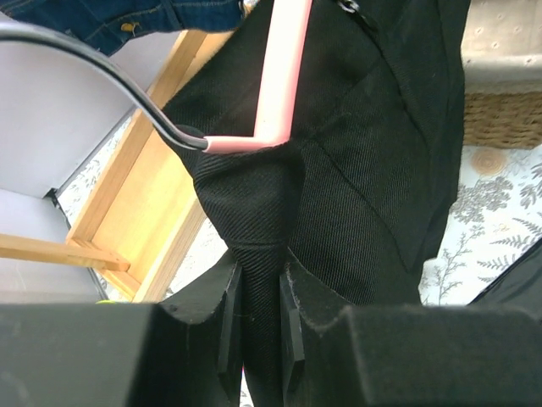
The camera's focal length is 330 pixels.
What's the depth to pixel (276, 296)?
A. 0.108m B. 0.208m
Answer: A. 0.108m
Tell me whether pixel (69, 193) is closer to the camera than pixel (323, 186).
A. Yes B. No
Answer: B. No
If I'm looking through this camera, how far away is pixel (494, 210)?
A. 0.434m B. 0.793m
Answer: A. 0.434m
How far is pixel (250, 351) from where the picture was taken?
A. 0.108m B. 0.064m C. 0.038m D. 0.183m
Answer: A. 0.108m
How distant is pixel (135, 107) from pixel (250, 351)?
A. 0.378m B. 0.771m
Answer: B. 0.771m
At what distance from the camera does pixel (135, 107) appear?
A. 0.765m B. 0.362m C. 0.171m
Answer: A. 0.765m
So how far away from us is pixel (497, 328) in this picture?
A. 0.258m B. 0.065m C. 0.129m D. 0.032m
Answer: D. 0.032m
